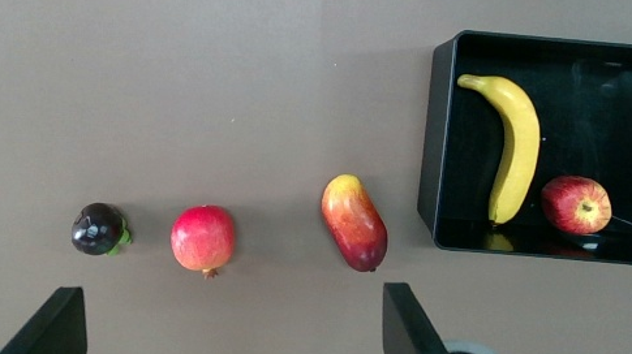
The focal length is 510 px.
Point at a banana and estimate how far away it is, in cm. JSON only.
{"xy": [512, 146], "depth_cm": 61.0}
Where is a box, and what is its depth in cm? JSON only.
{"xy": [439, 165], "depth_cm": 54.9}
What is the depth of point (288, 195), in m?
0.65
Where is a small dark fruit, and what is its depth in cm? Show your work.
Pixel: (98, 229)
Endpoints: (83, 208), (112, 251)
Apparent size = √((112 - 83)² + (251 - 208)²) = 52 px
True size ≈ 6.2 cm
Depth = focal length · true size / apparent size = 510 · 6.2 / 52 = 60.8 cm
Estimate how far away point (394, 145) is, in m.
0.64
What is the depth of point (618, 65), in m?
0.63
